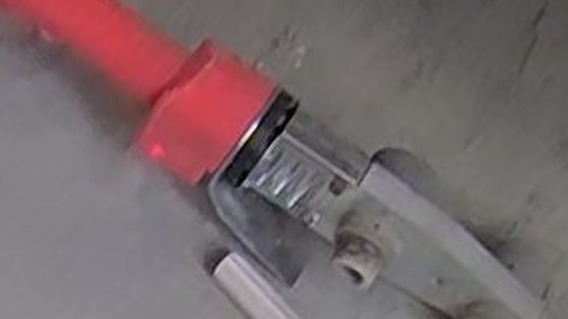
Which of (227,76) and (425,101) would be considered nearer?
(227,76)

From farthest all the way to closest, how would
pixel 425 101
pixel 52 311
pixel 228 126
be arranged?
1. pixel 425 101
2. pixel 52 311
3. pixel 228 126

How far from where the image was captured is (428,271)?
0.562 meters

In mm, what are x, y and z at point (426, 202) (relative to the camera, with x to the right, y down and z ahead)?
(72, 22, 551)

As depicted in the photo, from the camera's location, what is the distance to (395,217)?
0.549 m

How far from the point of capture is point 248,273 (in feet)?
1.965

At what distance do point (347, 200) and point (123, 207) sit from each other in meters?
0.146

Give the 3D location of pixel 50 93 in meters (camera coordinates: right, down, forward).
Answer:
(-0.151, -0.043, 0.677)

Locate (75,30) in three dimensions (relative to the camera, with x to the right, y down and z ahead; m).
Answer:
(-0.113, -0.069, 0.565)

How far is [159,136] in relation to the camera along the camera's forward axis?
56.2cm

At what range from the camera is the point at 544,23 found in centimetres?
58.2

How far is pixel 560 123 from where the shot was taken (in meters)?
0.627

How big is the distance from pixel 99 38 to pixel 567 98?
263 millimetres

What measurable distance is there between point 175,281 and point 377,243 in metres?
0.125

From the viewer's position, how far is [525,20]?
593 mm

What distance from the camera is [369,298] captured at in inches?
23.94

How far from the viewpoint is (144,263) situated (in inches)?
23.93

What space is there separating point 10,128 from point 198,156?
0.568 ft

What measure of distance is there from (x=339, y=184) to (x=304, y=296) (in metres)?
0.098

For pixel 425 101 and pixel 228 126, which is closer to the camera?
pixel 228 126

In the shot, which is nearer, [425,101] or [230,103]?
[230,103]

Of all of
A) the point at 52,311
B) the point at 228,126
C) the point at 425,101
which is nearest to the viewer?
the point at 228,126

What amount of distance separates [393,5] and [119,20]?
0.198 meters
